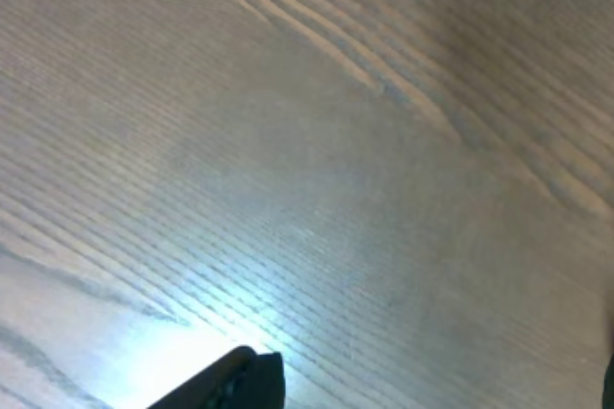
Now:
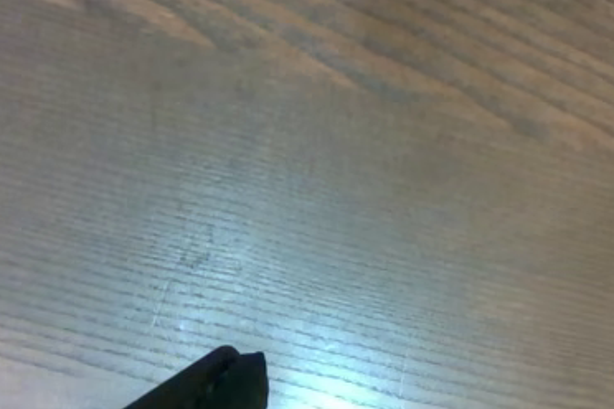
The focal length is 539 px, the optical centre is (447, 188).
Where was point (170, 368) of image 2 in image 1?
[344, 383]
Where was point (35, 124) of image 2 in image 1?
[317, 163]
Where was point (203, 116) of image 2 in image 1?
[436, 189]
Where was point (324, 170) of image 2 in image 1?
[510, 254]
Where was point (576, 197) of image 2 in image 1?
out of view
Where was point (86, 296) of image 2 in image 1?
[304, 304]
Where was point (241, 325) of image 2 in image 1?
[409, 362]
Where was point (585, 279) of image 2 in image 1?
out of view
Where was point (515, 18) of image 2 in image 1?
out of view
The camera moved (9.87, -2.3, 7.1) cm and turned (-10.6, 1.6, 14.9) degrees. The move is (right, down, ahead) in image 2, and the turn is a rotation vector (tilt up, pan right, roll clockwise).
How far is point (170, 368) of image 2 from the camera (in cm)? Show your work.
In image 1: (344, 383)
Lens distortion: small
Corrected for the turn = (344, 383) rotated by (10.6, -1.6, -14.9) degrees = (373, 298)
Shift in x = 373 - 170 = 203 px
Pixels from centre = 373 - 447 = -74 px
Depth = (focal length * move right - pixels from centre * move ahead) / shift = (539 * 9.87 - (-74) * 7.1) / 203 = (5319.93 - (-525.4)) / 203 = 5845.33 / 203 = 28.8 cm
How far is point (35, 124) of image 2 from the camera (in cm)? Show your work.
In image 1: (317, 163)
Lens distortion: too large to triangulate
Estimated depth ≈ 25.5 cm
